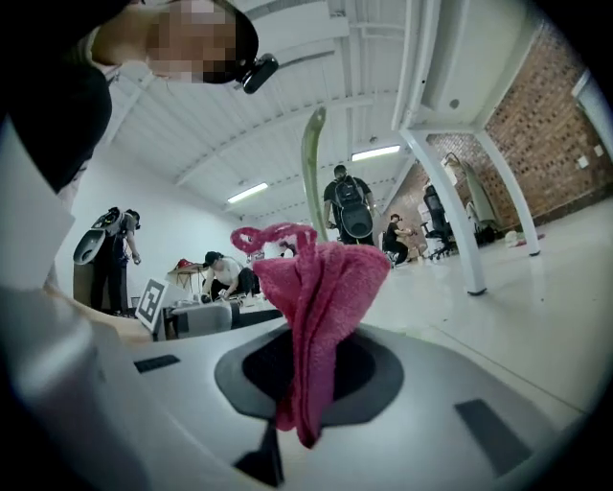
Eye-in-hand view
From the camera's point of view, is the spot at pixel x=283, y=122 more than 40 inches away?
Yes

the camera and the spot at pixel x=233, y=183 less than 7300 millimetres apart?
Yes

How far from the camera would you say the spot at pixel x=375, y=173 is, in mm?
~4184 millimetres

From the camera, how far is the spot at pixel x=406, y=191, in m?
~3.939 metres

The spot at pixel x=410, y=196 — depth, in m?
~3.795 metres

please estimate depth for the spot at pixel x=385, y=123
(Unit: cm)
~236.0 centimetres

